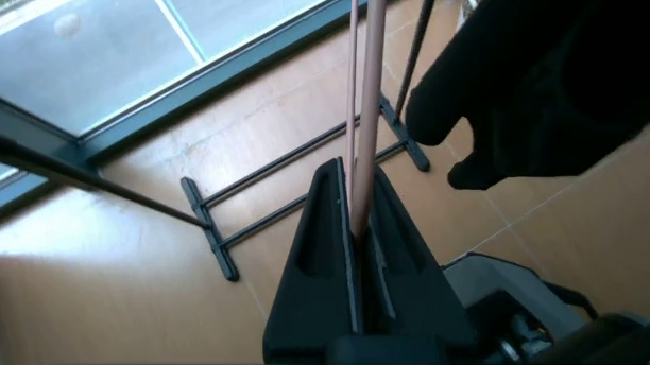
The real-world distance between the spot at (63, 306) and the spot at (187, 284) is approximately 448 millimeters.
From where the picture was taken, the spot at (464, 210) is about 1154 millimeters away.
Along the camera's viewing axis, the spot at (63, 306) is 1180 millimeters out.
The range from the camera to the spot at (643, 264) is 1072 millimeters.
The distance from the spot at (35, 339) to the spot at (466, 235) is 1491 millimeters.
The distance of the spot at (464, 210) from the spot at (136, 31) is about 1205 millimeters.
